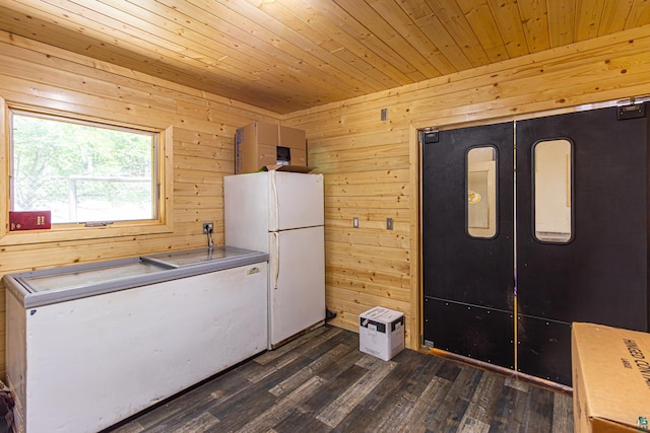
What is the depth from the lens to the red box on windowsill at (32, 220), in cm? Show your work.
Edges: (8, 221), (51, 220)
Actual size across the line of sight ≈ 29.3 cm
Size in pixels = √((51 − 8)² + (221 − 220)²) = 43 px
Focal length ≈ 320 px
Distance from the camera = focal length × actual size / size in pixels = 320 × 29.3 / 43 = 218.0 cm
